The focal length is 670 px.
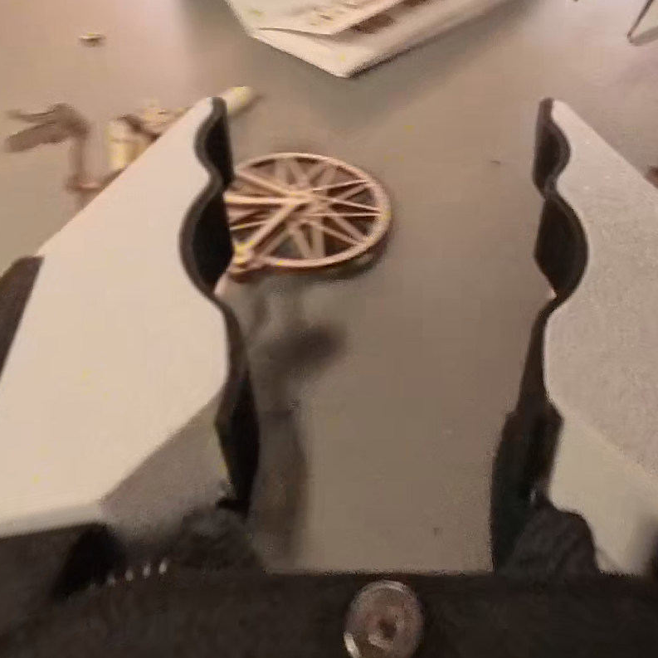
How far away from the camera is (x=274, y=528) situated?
0.612ft

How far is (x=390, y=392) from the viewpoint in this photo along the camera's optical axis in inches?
7.96

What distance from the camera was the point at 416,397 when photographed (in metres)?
0.199

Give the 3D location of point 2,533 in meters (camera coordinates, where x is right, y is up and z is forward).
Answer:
(-0.028, -0.017, 0.069)

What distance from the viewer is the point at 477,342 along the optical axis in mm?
206

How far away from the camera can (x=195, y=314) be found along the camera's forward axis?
0.280ft

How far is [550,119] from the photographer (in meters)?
0.117

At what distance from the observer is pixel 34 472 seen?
7.3cm

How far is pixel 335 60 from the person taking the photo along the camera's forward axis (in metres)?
0.311

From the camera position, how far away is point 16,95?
36.5 cm

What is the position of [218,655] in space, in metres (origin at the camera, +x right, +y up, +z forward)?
(-0.007, -0.022, 0.056)
